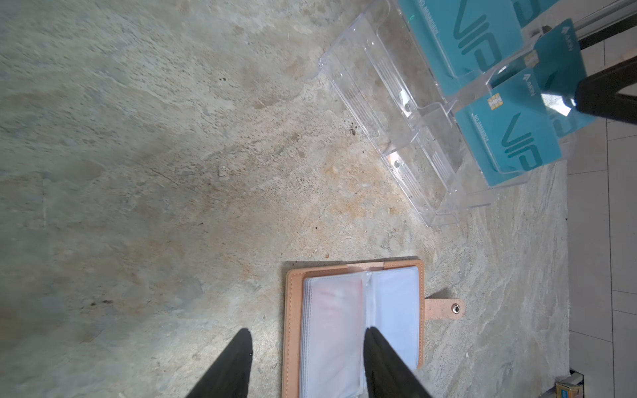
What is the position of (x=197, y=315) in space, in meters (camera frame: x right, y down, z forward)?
(-0.070, 0.062, 0.143)

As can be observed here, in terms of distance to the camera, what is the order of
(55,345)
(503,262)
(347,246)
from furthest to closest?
(503,262) → (347,246) → (55,345)

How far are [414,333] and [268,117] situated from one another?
23.9cm

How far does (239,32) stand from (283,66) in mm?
37

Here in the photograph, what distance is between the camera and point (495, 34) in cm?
17.2

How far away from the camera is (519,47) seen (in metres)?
0.17

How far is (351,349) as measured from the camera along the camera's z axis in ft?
0.63

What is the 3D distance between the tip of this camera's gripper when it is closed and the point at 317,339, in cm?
9.4

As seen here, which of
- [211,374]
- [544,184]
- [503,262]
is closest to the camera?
[211,374]

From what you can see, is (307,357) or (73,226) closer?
(73,226)

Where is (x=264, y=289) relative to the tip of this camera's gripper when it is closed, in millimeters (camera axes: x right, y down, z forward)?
(-31, 2, 70)

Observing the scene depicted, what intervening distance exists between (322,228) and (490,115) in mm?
181

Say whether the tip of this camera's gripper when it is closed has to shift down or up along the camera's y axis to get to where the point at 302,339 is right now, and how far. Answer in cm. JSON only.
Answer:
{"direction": "down", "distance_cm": 4.2}

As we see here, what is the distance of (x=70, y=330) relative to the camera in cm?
11.5

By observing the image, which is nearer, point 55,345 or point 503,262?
point 55,345

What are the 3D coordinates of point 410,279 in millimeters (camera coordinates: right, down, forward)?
(105, 65, 225)

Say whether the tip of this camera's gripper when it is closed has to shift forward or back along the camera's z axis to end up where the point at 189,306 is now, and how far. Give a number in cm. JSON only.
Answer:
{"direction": "forward", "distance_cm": 4.7}

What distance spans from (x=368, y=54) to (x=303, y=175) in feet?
0.46

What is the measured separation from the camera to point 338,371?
0.625 ft

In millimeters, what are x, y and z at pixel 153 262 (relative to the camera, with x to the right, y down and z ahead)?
(-92, 28, 133)

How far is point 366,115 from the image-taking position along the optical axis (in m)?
0.22

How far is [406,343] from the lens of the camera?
0.736 ft

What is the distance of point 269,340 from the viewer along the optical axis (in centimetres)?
16.4

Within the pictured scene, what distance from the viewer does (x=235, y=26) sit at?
0.16 meters

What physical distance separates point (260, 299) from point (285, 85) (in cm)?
15.6

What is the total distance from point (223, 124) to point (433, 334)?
29.2cm

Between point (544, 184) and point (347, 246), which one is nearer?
point (347, 246)
